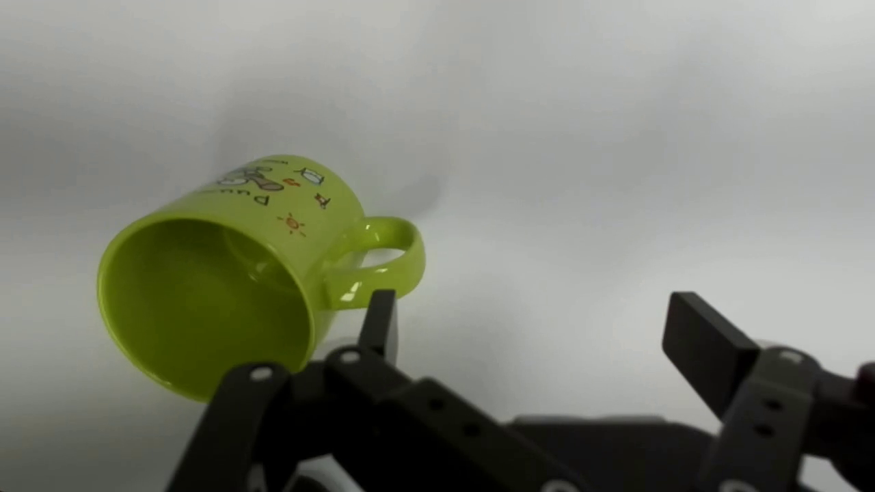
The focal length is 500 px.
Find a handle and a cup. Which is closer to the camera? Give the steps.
Handle: pixel (411, 264), depth ≈ 20.9 cm
Cup: pixel (206, 307), depth ≈ 24.9 cm
Depths: 20.9 < 24.9
Closer to the camera: handle
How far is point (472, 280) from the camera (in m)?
0.285
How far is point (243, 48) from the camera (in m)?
0.241
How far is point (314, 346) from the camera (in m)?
0.196
